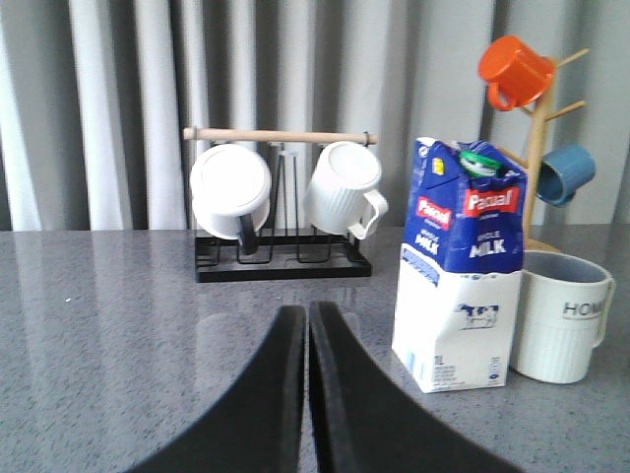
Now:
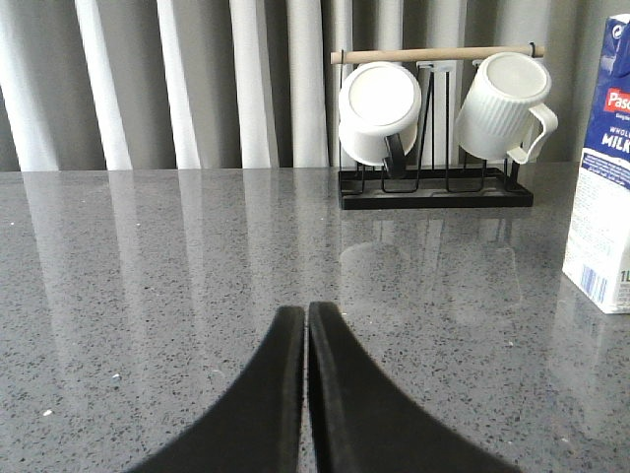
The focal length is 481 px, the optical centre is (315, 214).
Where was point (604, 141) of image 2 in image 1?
[417, 240]
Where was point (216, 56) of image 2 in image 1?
[61, 114]
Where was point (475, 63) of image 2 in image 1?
[321, 145]
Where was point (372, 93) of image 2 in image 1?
[225, 175]
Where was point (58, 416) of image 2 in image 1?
out of view
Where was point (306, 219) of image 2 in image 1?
[158, 295]
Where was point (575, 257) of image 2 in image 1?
[400, 338]
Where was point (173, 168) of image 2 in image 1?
[8, 229]
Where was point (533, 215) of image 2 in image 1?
[371, 285]
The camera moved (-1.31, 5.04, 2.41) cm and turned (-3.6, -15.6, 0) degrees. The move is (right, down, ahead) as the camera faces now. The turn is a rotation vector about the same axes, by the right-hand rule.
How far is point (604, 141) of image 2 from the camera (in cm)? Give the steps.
Match in image 1: (417, 240)
Lens distortion: small
Corrected for the turn = (417, 240) rotated by (3.6, 15.6, 0) degrees = (566, 211)
Shift in y = 211 - 141 = 70 px
Pixels from centre = 211 - 214 = -3 px
Depth = (focal length * move down - pixels from centre * move ahead) / shift = (481 * 5.04 - (-3) * 2.41) / 70 = (2424.24 - (-7.23)) / 70 = 2431.47 / 70 = 34.7 cm
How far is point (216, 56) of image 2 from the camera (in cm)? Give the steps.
Match in image 1: (61, 114)
Lens distortion: small
Corrected for the turn = (61, 114) rotated by (3.6, 15.6, 0) degrees = (208, 93)
Shift in y = 93 - 56 = 37 px
Pixels from centre = 93 - 214 = -121 px
Depth = (focal length * move down - pixels from centre * move ahead) / shift = (481 * 5.04 - (-121) * 2.41) / 37 = (2424.24 - (-291.61)) / 37 = 2715.85 / 37 = 73.4 cm
